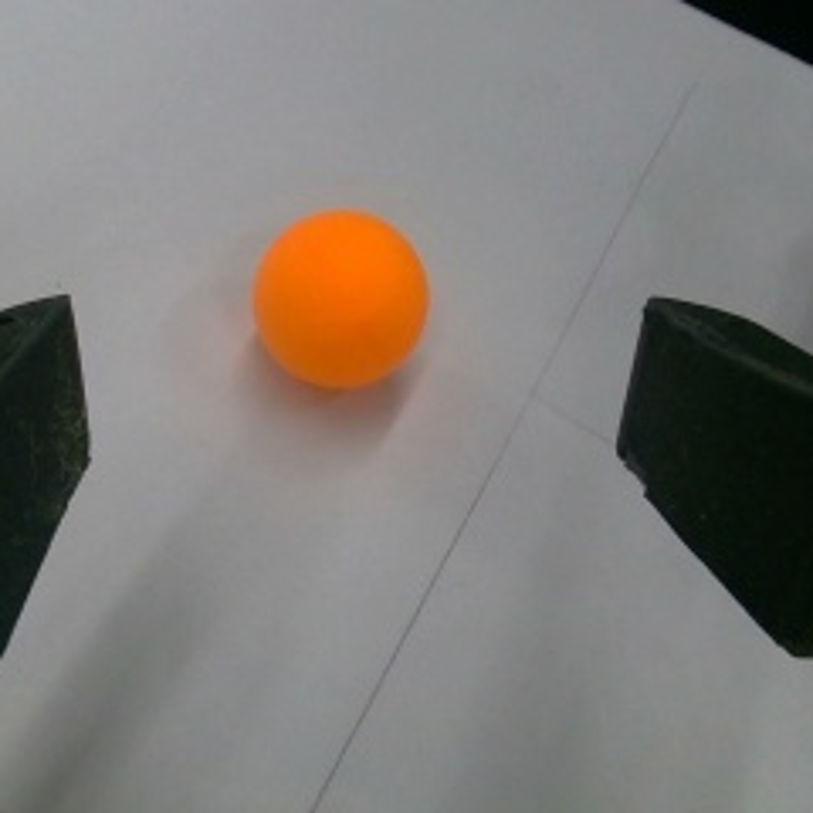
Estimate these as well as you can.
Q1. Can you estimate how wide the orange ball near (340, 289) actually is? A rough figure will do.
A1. 38mm

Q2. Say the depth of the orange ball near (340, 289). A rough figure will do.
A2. 152mm

